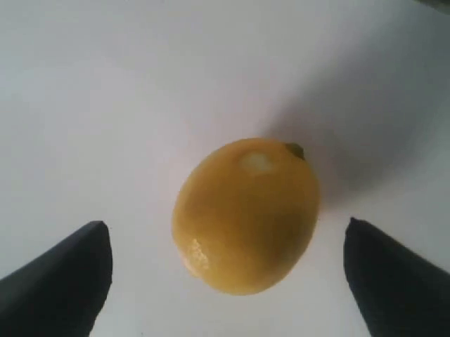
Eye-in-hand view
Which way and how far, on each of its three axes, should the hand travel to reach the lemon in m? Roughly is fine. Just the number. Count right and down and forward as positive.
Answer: [0.01, -0.01, 0.01]
